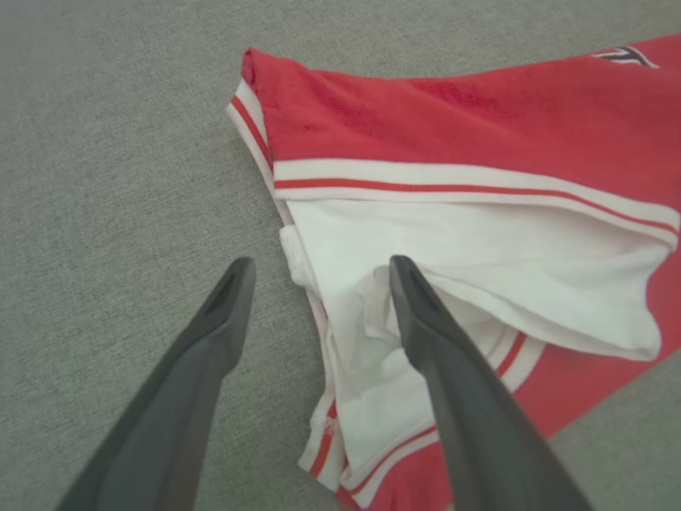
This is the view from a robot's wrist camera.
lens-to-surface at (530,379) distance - 14 centimeters.
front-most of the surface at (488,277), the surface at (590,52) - The surface at (488,277).
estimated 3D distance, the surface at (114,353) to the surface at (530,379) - 16 centimeters.
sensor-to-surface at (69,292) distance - 14 centimeters.
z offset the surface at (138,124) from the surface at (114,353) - 3 centimeters.
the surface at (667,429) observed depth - 14 centimeters.
